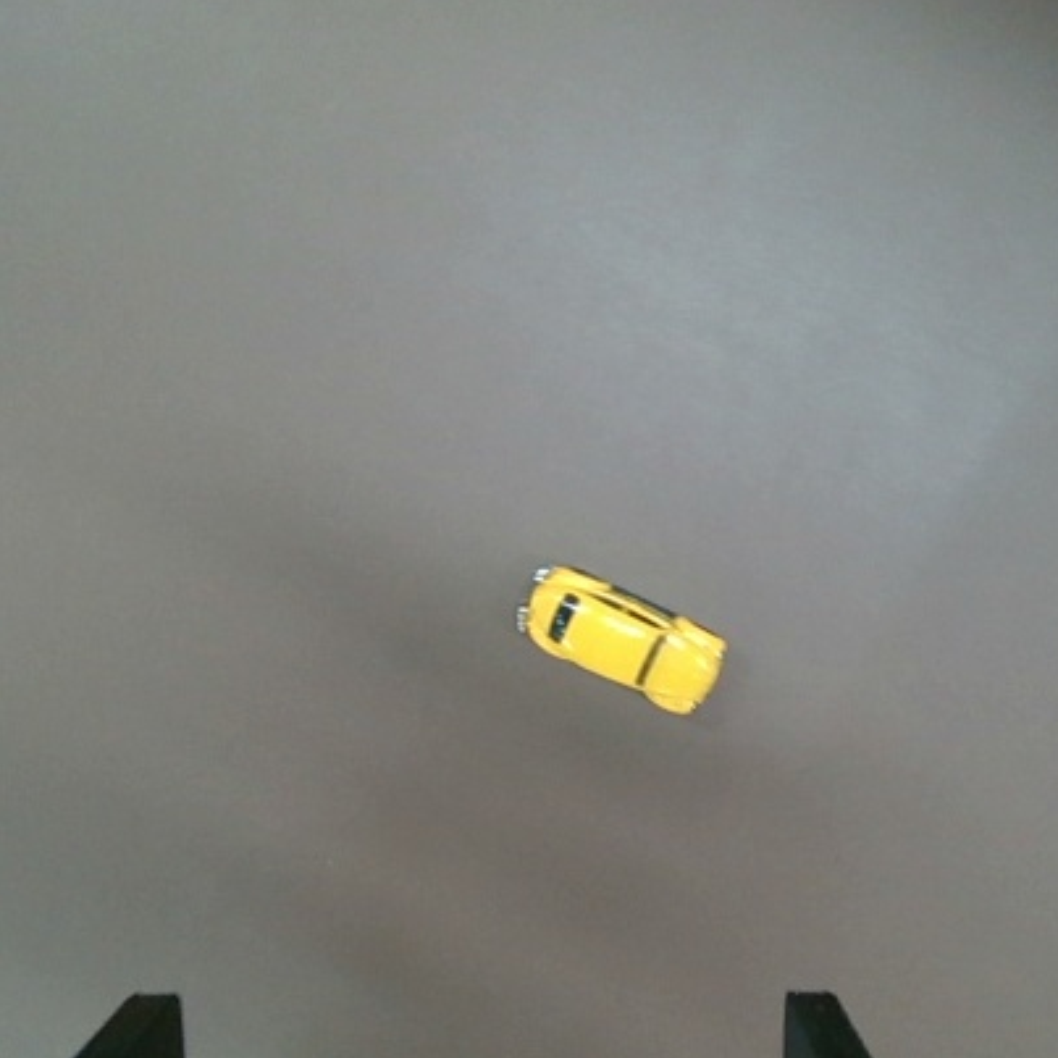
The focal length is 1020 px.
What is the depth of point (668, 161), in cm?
50.6
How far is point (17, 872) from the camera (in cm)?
61.3
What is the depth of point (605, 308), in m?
0.522
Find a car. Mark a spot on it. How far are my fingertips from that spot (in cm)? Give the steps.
Where the fingertips would meet: at (487, 1013), depth ~ 16.4 cm
Car: at (576, 615), depth ~ 51.9 cm
Ahead = object depth - fingertip depth = 51.9 - 16.4 = 35.5 cm
Right of the fingertips ~ 2.3 cm
Down from the fingertips ~ -6.9 cm
Total distance = sqrt(ahead**2 + right**2 + down**2) = sqrt(35.5**2 + 2.3**2 + (-6.9)**2) = 36.2 cm
